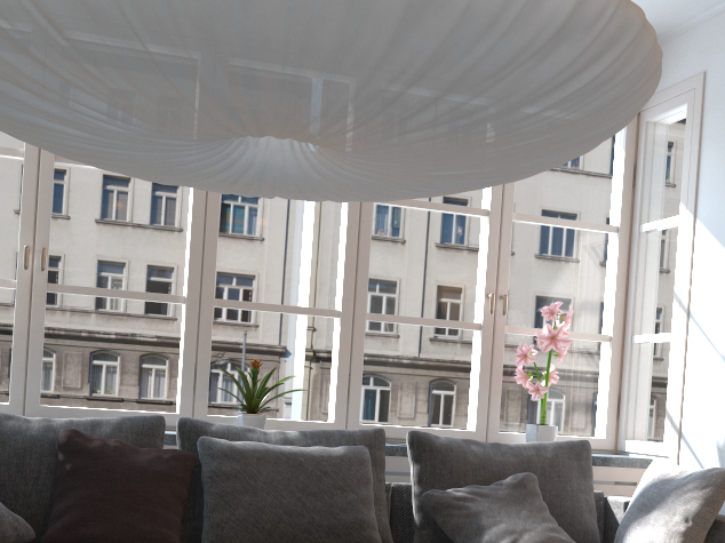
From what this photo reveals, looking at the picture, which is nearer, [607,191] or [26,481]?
[26,481]

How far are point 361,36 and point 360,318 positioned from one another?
3079 millimetres

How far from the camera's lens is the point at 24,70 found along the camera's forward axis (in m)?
1.69

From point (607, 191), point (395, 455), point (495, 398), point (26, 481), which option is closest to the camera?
point (26, 481)

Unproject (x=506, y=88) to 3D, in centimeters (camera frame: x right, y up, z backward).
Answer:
(23, 29, -167)

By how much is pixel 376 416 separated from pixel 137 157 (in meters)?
52.5

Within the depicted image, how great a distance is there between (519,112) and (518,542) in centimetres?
217

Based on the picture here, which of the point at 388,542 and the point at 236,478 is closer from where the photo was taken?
the point at 236,478

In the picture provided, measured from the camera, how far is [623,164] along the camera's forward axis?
5.05 meters

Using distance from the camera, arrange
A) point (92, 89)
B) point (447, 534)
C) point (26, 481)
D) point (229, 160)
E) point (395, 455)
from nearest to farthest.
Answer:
point (92, 89), point (229, 160), point (26, 481), point (447, 534), point (395, 455)

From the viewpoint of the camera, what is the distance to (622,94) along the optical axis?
1.83 meters

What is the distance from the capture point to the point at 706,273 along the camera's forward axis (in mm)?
4427

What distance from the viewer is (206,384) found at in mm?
4301

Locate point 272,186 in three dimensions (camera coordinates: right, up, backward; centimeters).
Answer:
(-20, 19, -230)

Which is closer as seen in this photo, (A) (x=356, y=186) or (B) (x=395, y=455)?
(A) (x=356, y=186)

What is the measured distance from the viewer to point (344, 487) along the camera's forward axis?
3598 mm

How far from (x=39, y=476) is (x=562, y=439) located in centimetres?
251

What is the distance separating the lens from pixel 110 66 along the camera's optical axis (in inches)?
64.0

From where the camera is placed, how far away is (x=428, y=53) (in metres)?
1.56

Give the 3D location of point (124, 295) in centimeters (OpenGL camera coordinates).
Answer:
(-100, -10, -425)

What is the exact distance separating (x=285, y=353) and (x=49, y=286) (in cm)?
5356

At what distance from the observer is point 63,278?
58.4 m

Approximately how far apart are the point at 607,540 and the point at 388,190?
251 cm
